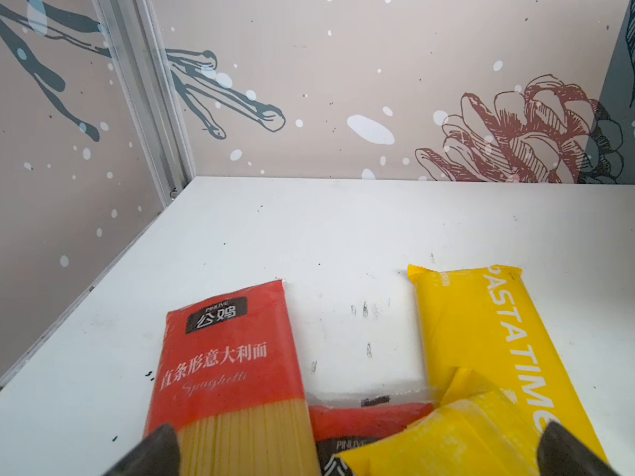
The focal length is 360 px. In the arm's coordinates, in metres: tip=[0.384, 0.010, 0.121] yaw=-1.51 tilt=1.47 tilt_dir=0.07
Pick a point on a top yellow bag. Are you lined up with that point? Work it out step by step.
Top yellow bag: at (444, 474)
Where the gripper would land if lowered straight down: below the image
Error right in the image ≈ 0.035 m
Error up in the image ≈ 0.018 m
Image right, in the arm's axes = (cos(yaw), sin(yaw)) = (cos(-1.51), sin(-1.51)) = (0.061, -0.998)
Image up, in the arm's axes = (-sin(yaw), cos(yaw)) = (0.998, 0.061)
Move = error right · image right + error up · image up = 0.035 · (0.061, -0.998) + 0.018 · (0.998, 0.061) = (0.020, -0.034) m
New position = tip + move = (0.384, 0.010) + (0.020, -0.034) = (0.404, -0.024) m
Distance to move = √(0.020² + (-0.034)²) = 0.039 m
Lined up (within 0.02 m)? 0.039 ≥ 0.02, so no
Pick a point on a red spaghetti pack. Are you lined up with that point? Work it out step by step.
Red spaghetti pack: at (228, 359)
Where the gripper would land if lowered straight down: below the image
Error right in the image ≈ -0.073 m
Error up in the image ≈ 0.088 m
Image right, in the arm's axes = (cos(yaw), sin(yaw)) = (cos(-1.51), sin(-1.51)) = (0.061, -0.998)
Image up, in the arm's axes = (-sin(yaw), cos(yaw)) = (0.998, 0.061)
Move = error right · image right + error up · image up = -0.073 · (0.061, -0.998) + 0.088 · (0.998, 0.061) = (0.083, 0.078) m
New position = tip + move = (0.384, 0.010) + (0.083, 0.078) = (0.467, 0.088) m
Distance to move = √(0.083² + 0.078²) = 0.114 m
Lined up (within 0.02 m)? 0.114 ≥ 0.02, so no
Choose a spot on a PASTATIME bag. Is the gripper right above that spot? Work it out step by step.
PASTATIME bag: at (471, 325)
Where the gripper would land if lowered straight down: below the image
Error right in the image ≈ 0.078 m
Error up in the image ≈ 0.118 m
Image right, in the arm's axes = (cos(yaw), sin(yaw)) = (cos(-1.51), sin(-1.51)) = (0.061, -0.998)
Image up, in the arm's axes = (-sin(yaw), cos(yaw)) = (0.998, 0.061)
Move = error right · image right + error up · image up = 0.078 · (0.061, -0.998) + 0.118 · (0.998, 0.061) = (0.123, -0.071) m
New position = tip + move = (0.384, 0.010) + (0.123, -0.071) = (0.507, -0.061) m
Distance to move = √(0.123² + (-0.071)²) = 0.142 m
Lined up (within 0.02 m)? 0.142 ≥ 0.02, so no
